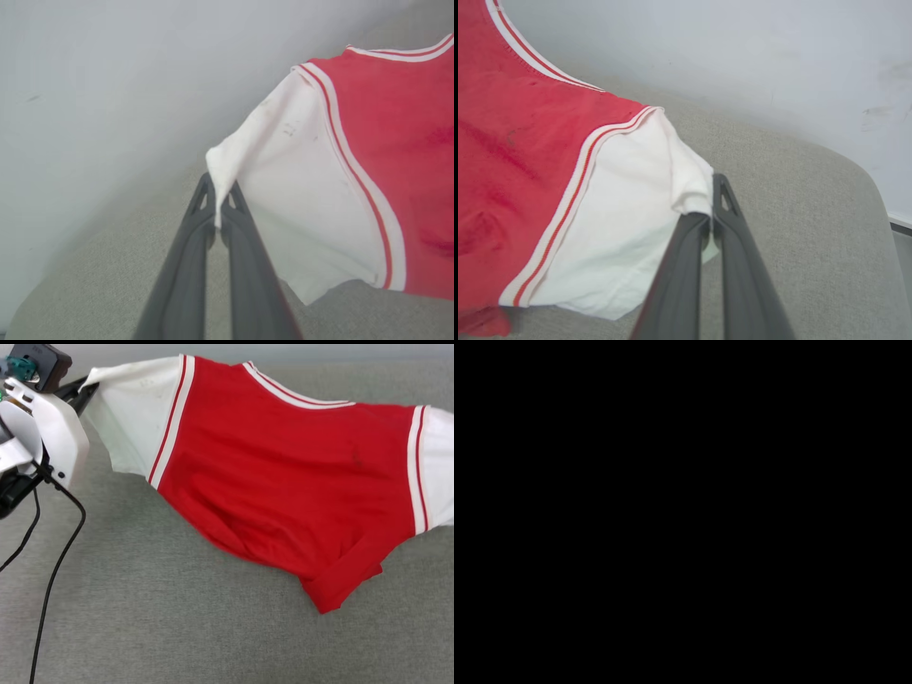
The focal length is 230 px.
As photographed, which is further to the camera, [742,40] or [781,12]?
[742,40]

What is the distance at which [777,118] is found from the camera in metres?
0.505

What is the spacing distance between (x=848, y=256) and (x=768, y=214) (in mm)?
111

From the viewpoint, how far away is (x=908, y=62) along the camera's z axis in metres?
0.331

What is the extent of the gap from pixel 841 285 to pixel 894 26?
1.282 feet

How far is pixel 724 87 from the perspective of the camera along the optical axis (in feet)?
1.609

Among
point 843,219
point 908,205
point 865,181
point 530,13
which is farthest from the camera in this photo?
point 908,205

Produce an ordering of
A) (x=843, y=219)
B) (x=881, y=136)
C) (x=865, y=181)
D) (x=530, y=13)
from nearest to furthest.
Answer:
(x=843, y=219) < (x=865, y=181) < (x=881, y=136) < (x=530, y=13)

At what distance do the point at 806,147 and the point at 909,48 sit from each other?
0.231 m

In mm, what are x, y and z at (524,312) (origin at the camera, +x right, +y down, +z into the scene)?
(-130, 116, 195)

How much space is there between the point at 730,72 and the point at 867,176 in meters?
0.324

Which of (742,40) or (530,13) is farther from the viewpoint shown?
(530,13)

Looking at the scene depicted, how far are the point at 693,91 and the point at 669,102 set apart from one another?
0.173 metres

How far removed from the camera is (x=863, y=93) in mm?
399

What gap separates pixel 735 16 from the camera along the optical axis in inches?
14.96

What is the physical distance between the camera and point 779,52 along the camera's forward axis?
0.400 metres

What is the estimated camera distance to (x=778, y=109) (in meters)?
0.486

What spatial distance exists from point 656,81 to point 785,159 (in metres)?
0.351

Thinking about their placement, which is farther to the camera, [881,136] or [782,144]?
[881,136]

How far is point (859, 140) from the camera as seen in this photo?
18.71 inches

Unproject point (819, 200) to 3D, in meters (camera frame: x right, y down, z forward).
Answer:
(0.186, 0.042, 0.298)

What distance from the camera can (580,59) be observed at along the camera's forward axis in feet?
1.814

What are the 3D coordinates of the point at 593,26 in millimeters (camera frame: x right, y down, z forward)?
(-189, -295, 482)
